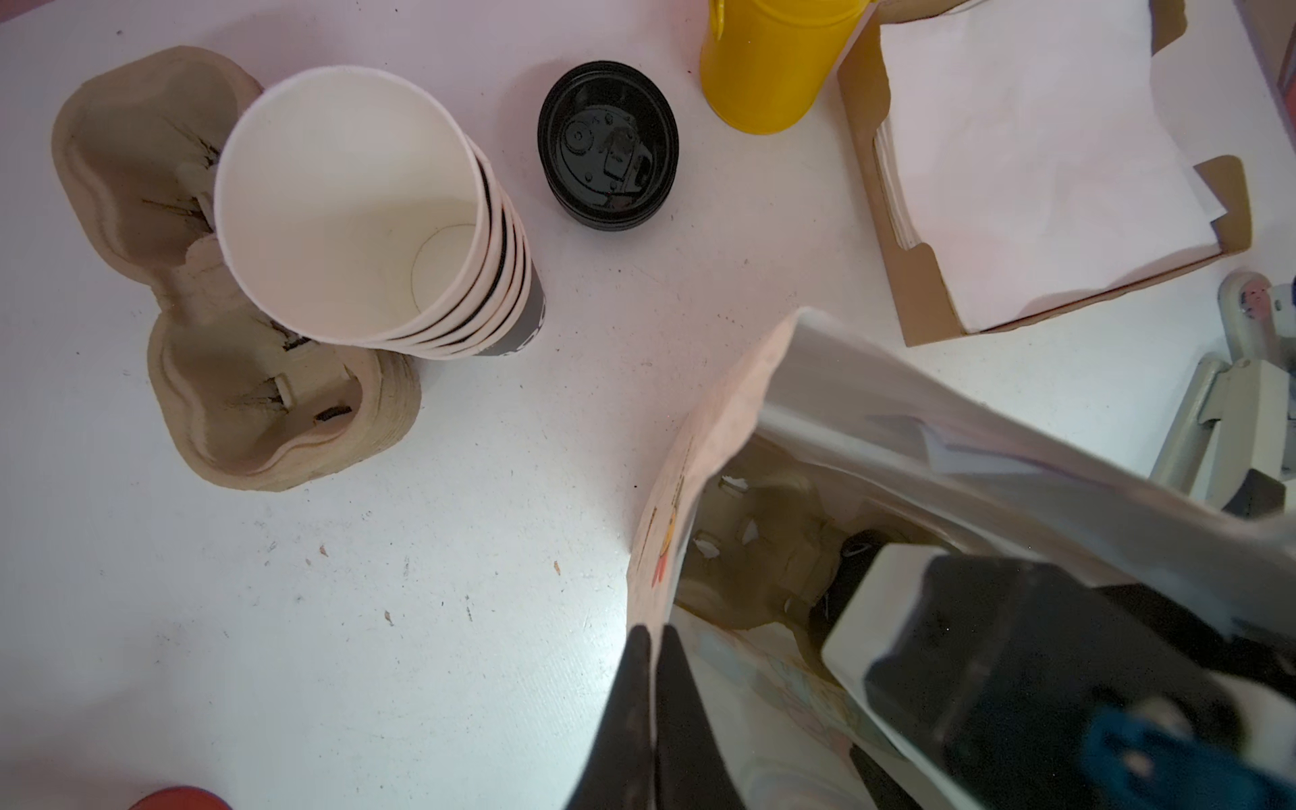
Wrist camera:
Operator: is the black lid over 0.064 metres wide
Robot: yes
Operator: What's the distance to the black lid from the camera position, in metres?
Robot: 0.306 metres
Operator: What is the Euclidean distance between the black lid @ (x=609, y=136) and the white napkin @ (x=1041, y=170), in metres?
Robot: 0.296 metres
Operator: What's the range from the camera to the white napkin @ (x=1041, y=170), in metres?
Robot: 0.310 metres
